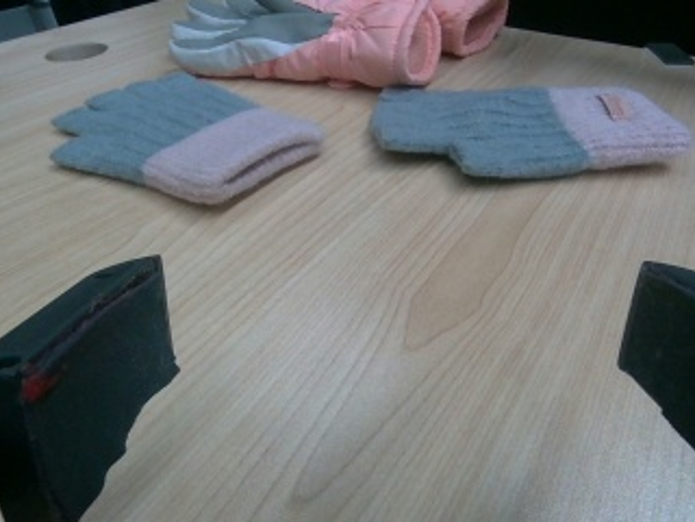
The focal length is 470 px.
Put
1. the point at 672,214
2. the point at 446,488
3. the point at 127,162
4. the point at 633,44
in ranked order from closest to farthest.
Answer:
the point at 446,488 → the point at 672,214 → the point at 127,162 → the point at 633,44

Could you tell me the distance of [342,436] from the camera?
0.440 ft

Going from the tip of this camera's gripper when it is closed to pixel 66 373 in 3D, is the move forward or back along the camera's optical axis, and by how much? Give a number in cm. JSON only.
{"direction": "back", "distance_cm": 5.1}

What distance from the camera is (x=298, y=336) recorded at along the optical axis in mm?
162

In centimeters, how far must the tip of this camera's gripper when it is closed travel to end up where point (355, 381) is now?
4.7

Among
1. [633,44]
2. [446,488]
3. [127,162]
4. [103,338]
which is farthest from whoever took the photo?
[633,44]

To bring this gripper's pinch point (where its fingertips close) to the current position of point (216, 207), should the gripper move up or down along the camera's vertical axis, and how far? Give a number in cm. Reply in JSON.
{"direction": "up", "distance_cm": 3.3}

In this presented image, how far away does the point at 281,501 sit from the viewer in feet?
0.397

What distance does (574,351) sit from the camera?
154mm

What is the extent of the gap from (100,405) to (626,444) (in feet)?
0.435

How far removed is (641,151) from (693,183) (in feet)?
0.095

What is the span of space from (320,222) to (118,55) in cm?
29.8

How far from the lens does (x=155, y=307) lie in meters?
0.086

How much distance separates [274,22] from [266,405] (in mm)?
277

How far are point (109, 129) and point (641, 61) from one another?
38.0 centimetres

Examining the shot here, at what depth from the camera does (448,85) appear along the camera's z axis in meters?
0.328

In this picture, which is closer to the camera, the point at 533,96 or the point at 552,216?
the point at 552,216

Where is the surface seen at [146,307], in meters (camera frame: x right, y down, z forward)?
(-0.036, 0.008, 0.084)

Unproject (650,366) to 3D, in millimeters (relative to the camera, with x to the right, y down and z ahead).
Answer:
(55, 19, 85)

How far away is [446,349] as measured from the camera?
15.7 cm

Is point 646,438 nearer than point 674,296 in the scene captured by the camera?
No

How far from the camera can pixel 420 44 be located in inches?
12.20

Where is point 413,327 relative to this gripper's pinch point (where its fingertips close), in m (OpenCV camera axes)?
(0.012, 0.015, 0.051)

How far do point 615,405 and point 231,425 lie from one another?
4.49 inches

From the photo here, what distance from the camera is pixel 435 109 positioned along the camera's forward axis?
275 mm

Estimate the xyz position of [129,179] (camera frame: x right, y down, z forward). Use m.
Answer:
(-0.110, -0.041, 0.238)

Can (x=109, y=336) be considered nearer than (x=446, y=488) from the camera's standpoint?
Yes
